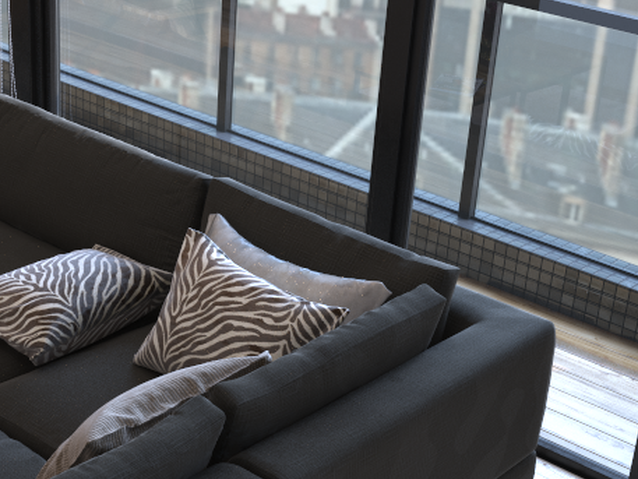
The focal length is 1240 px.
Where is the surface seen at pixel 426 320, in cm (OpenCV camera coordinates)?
(24, 18, 272)

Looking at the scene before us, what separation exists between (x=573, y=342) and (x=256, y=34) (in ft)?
4.41

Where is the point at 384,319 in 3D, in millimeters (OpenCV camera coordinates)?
(140, 169, 2626)

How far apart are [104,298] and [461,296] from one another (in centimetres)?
89

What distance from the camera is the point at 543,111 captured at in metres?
3.20

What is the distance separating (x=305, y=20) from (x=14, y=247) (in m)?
1.07

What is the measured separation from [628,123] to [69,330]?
1465mm

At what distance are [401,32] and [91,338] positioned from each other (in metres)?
1.17

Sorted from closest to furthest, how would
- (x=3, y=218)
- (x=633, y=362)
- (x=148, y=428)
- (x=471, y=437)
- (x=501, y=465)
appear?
1. (x=148, y=428)
2. (x=471, y=437)
3. (x=501, y=465)
4. (x=633, y=362)
5. (x=3, y=218)

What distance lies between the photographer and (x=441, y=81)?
339cm

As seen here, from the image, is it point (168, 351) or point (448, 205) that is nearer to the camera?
point (168, 351)

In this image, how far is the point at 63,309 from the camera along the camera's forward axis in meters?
3.03

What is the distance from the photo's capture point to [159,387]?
241 centimetres

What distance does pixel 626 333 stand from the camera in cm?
321

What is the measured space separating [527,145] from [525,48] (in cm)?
26

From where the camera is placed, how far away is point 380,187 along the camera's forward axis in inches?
141

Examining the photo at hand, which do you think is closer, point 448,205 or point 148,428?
point 148,428

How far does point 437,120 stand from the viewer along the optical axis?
3.43 m

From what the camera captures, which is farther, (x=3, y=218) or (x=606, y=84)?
(x=3, y=218)

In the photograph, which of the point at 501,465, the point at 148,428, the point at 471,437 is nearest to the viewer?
the point at 148,428

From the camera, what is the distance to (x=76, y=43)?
4352 millimetres

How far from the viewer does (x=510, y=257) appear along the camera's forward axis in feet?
11.1

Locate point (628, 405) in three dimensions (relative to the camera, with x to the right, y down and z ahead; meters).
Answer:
(0.82, 0.44, 3.26)
